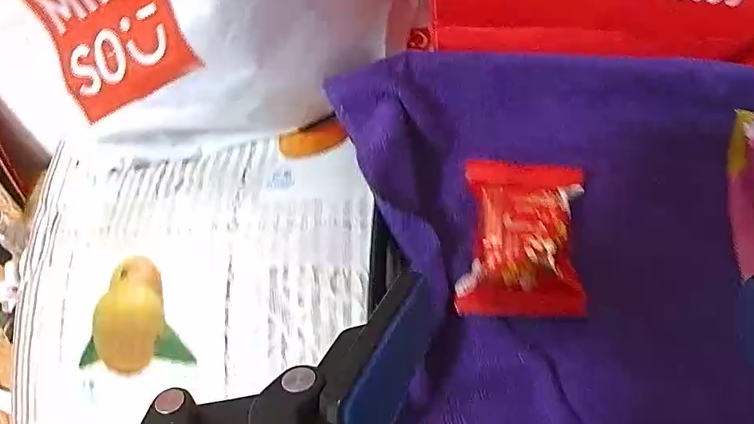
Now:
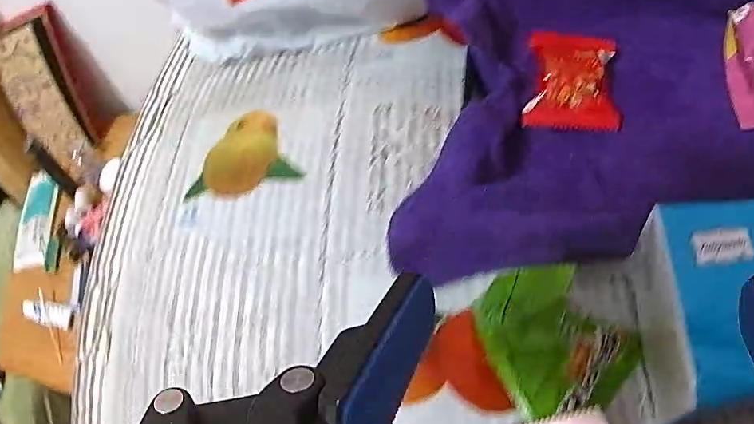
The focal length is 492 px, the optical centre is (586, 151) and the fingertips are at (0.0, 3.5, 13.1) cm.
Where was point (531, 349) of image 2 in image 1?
out of view
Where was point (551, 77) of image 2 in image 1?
[493, 242]
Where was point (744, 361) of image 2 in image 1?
out of view
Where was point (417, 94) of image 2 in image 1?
[321, 246]
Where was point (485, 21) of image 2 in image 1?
[404, 145]
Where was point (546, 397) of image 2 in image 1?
out of view
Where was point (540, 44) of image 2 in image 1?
[481, 178]
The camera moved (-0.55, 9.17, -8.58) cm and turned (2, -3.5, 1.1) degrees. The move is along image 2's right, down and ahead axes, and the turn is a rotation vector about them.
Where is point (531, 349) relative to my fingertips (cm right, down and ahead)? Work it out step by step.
In image 1: out of view, so can't triangulate
Depth by eye ~ 17.8 cm
Right of the camera ~ -2.1 cm
Down from the camera ~ 7.6 cm
From the fingertips = (right, down, depth) - fingertips = (-2.1, 7.6, 17.8) - (0.0, 3.5, 13.1) = (-2.1, 4.1, 4.7) cm
Between the fingers? no
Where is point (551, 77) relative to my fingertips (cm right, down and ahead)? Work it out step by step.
In image 1: (493, 242)
Lens distortion: small
With the camera's turn undone = (493, 242) rotated by (-2, 3.5, -1.1) degrees = (525, 260)
Shift in y = 260 - 77 = 183 px
Pixels from centre = 260 - 151 = 109 px
Depth = (focal length * move down - pixels from centre * move ahead) / shift = (492 * 9.17 - 109 * (-8.58)) / 183 = (4511.64 - (-935.22)) / 183 = 5446.86 / 183 = 29.8 cm
Right of the camera = (x - centre x) * depth / focal length = (551 - 586) * 29.8 / 492 = -2.1 cm
Down from the camera = (y - centre y) * depth / focal length = (77 - 151) * 29.8 / 492 = -4.5 cm
From the fingertips = (right, down, depth) - fingertips = (-2.1, -4.5, 29.8) - (0.0, 3.5, 13.1) = (-2.1, -8.0, 16.7) cm
Between the fingers? no
